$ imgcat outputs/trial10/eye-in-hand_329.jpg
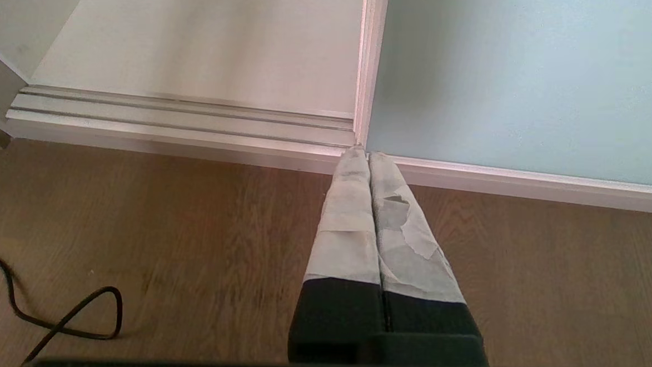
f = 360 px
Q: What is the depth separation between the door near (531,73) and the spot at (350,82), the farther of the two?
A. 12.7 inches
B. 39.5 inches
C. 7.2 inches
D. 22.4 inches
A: A. 12.7 inches
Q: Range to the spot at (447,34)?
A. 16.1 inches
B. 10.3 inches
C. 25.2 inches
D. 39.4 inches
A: A. 16.1 inches
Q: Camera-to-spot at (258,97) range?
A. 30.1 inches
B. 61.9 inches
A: A. 30.1 inches
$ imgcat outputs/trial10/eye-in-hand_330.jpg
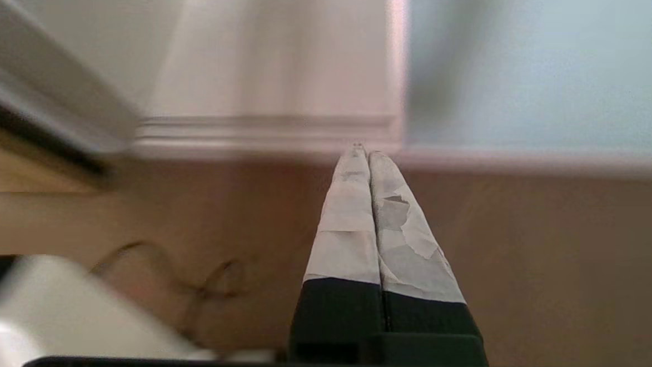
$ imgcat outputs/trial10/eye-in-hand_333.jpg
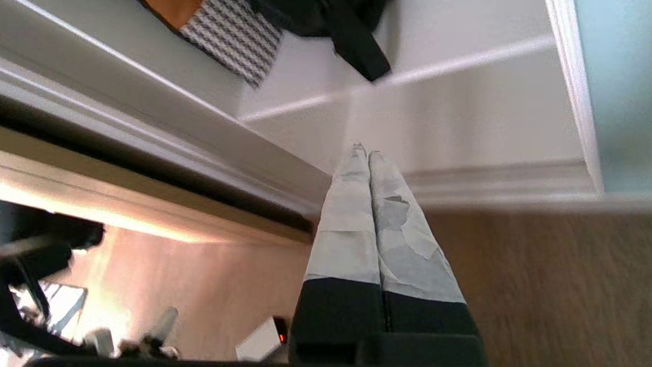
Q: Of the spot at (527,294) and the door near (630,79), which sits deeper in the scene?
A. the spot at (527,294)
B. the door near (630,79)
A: A. the spot at (527,294)
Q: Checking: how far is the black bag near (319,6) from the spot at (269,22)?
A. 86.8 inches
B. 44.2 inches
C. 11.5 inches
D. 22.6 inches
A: C. 11.5 inches
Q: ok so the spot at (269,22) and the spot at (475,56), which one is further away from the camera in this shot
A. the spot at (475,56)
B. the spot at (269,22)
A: B. the spot at (269,22)
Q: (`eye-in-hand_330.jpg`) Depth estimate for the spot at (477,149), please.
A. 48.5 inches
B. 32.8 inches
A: B. 32.8 inches
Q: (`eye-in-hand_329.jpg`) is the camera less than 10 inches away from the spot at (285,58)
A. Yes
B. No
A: B. No
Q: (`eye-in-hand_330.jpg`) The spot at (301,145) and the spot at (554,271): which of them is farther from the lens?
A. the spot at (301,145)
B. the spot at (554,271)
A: A. the spot at (301,145)
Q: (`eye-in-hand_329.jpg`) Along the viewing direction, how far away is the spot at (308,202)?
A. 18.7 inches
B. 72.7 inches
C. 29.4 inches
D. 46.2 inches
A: C. 29.4 inches
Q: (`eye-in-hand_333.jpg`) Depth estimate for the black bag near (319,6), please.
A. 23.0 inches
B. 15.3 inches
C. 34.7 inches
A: A. 23.0 inches
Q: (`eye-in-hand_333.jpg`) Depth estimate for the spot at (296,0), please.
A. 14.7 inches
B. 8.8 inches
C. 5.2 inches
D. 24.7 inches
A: D. 24.7 inches
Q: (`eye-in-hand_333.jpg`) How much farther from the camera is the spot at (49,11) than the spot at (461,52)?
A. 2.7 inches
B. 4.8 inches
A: B. 4.8 inches
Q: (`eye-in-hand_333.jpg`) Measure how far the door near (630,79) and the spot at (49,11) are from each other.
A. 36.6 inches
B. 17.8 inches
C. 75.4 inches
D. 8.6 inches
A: A. 36.6 inches
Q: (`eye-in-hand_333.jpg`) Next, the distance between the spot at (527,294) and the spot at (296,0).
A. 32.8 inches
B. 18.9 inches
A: A. 32.8 inches
